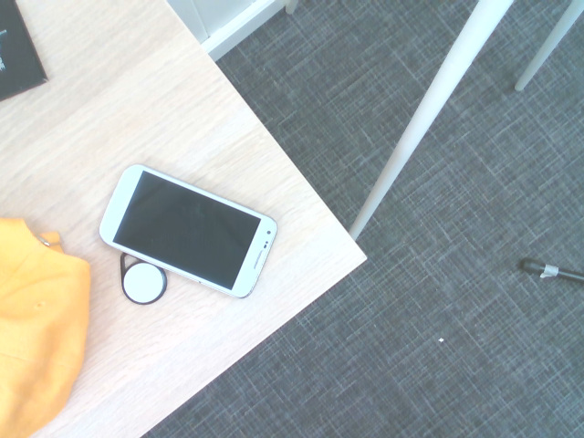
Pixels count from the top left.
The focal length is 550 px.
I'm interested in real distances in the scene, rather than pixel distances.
The distance from point column 442, row 128 to point column 321, row 61 is 29 cm.
In this image, the depth of point column 442, row 128 is roughly 118 cm.
The estimated depth of point column 204, row 291 from the camera is 44 cm.
The range from the camera to point column 329, row 401 is 115 cm.
Ranking point column 422, row 47 and point column 74, row 404 by depth, the farther comes out as point column 422, row 47.
The distance between the lens and point column 297, row 135 is 119 cm.
Point column 321, row 61 sits 119 cm from the camera.
